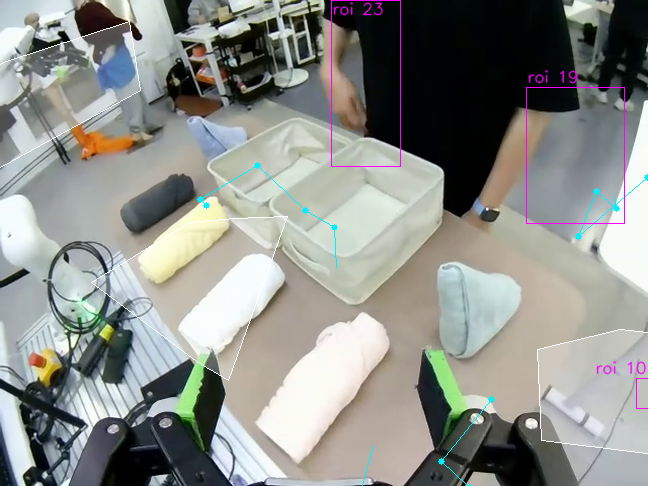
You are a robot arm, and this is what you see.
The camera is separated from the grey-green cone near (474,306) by 19 inches.
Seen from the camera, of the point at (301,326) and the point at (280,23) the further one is the point at (280,23).
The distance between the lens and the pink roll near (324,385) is 20 inches.
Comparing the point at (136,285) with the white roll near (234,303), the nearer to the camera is the white roll near (234,303).
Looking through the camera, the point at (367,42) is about 28 inches away.
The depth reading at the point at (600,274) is 62 inches.
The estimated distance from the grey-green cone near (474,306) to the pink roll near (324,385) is 9 inches.
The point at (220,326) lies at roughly 24 inches from the camera.
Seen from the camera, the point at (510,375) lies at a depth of 21 inches.
